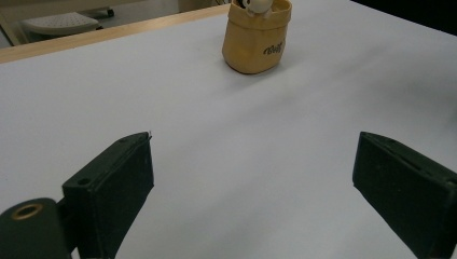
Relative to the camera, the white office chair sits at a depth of 152.7 cm.
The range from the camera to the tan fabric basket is 27.9 cm.
